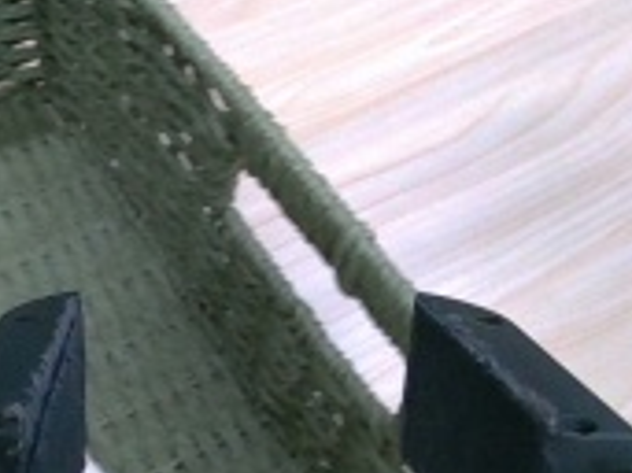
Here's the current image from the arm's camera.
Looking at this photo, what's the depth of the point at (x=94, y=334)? 0.287 metres.
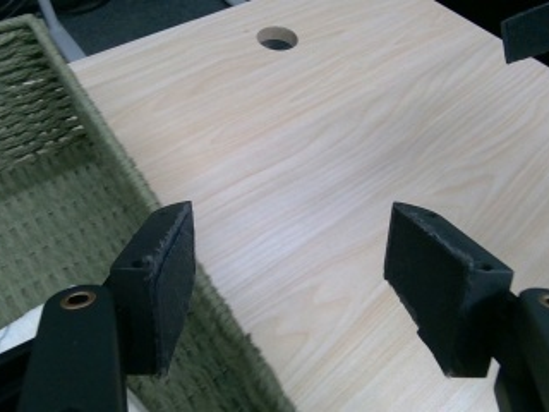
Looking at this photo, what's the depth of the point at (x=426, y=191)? 0.340 metres.
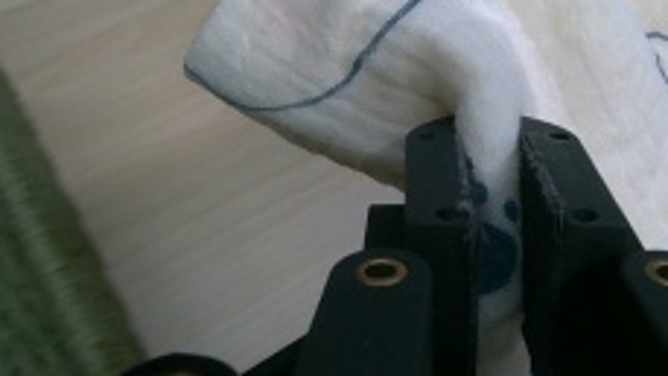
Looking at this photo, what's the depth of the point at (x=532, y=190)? 0.083 metres.
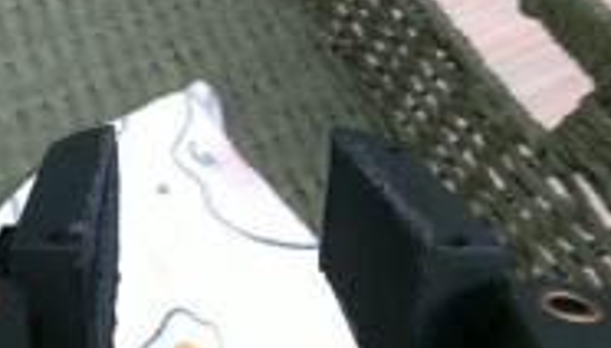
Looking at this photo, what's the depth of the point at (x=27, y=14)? 0.292 metres.
